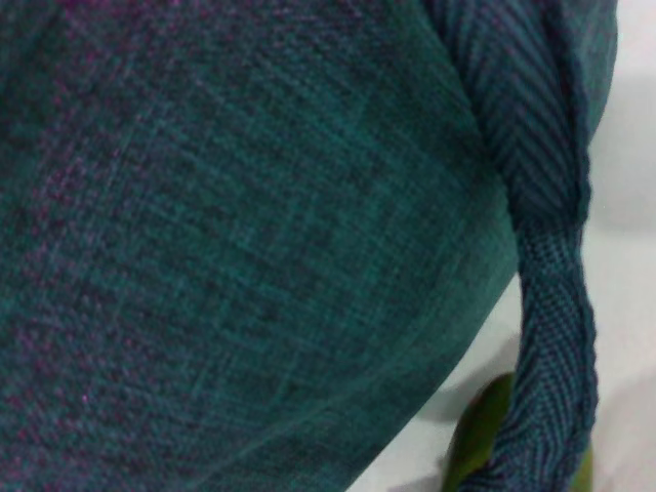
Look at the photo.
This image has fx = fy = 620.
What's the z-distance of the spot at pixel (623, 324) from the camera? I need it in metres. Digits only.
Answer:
0.227
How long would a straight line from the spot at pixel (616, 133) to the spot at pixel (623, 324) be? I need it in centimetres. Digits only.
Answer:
6.9
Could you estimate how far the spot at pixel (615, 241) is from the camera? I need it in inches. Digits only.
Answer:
8.9
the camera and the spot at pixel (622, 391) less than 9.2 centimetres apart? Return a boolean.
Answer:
false
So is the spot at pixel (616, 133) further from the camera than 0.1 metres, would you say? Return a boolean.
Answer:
true
